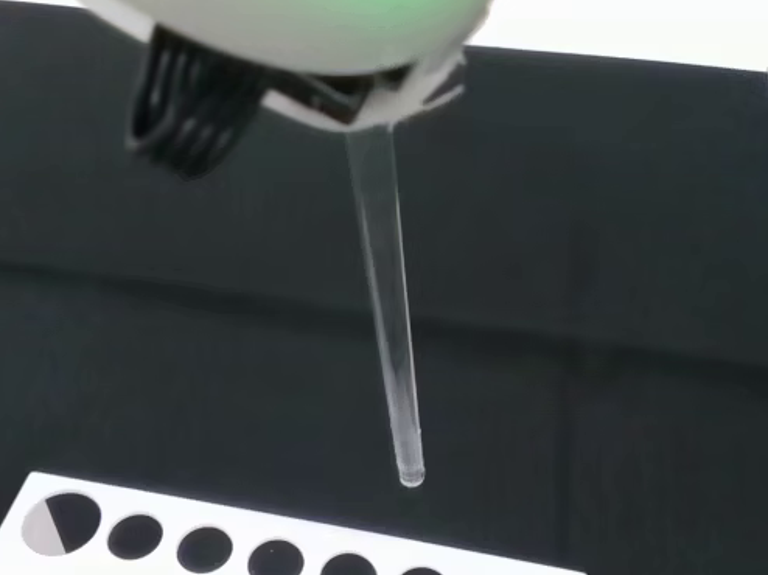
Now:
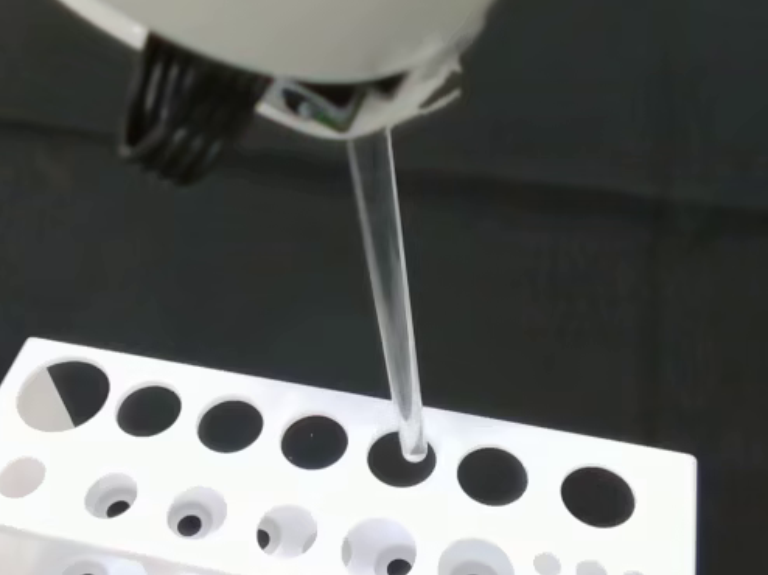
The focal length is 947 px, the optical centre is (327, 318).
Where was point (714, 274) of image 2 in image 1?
[617, 406]
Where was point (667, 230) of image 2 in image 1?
[578, 366]
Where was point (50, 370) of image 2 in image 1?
[48, 501]
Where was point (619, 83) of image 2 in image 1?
[538, 233]
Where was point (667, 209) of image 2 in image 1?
[579, 347]
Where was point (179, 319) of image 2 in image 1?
[155, 444]
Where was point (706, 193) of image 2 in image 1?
[611, 333]
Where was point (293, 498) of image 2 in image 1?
out of view
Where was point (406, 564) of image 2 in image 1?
out of view
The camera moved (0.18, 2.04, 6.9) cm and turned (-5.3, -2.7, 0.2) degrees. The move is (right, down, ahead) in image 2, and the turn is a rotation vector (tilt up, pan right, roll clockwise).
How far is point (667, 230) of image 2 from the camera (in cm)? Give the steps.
Same point in image 1: (578, 366)
Lens distortion: small
With the camera's turn undone = (578, 366) rotated by (5.3, 2.7, -0.2) degrees = (626, 277)
Parallax in y = 277 - 230 = 47 px
Pixels from centre = 277 - 318 = -41 px
Depth = (focal length · move down - pixels from centre · move ahead) / parallax = (947 · 2.04 - (-41) · 6.9) / 47 = (1931.88 - (-282.9)) / 47 = 2214.78 / 47 = 47.1 cm
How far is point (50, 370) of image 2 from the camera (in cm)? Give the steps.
Same point in image 1: (48, 501)
Lens distortion: small
With the camera's turn undone = (48, 501) rotated by (5.3, 2.7, -0.2) degrees = (100, 411)
Parallax in x = 100 - 50 = 50 px
Pixels from centre = 100 - 327 = -227 px
Depth = (focal length · move right - pixels from centre · move ahead) / parallax = (947 · 0.18 - (-227) · 6.9) / 50 = (170.46 - (-1566.3)) / 50 = 1736.76 / 50 = 34.7 cm
